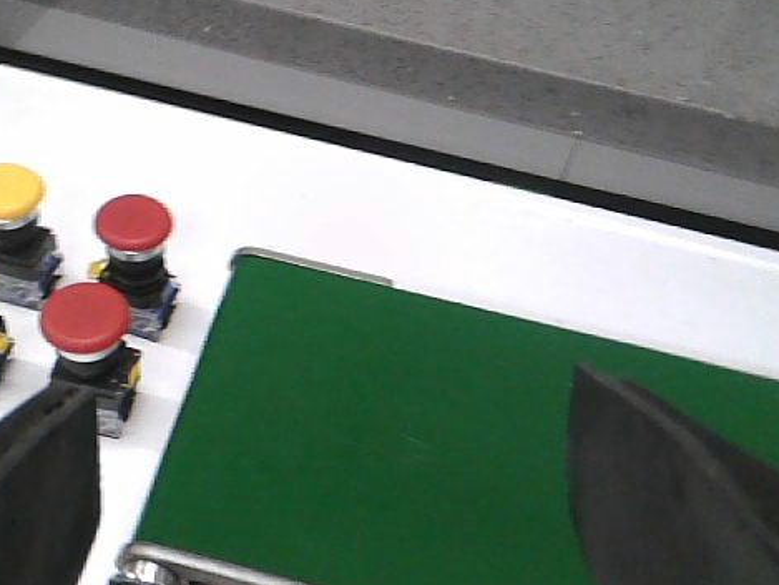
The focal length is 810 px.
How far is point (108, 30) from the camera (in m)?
0.56
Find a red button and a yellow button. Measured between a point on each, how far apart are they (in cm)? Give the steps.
Red button: at (133, 223), depth: about 39.5 cm
Yellow button: at (4, 191), depth: about 39.8 cm
Difference in the image plane: about 6.5 cm
Depth difference = 39.8 - 39.5 = 0.3 cm
Total distance = sqrt(difference in the image plane^2 + depth difference^2) = sqrt(6.5^2 + 0.3^2) = 6.5 cm
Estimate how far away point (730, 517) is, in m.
0.08
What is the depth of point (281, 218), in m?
0.52
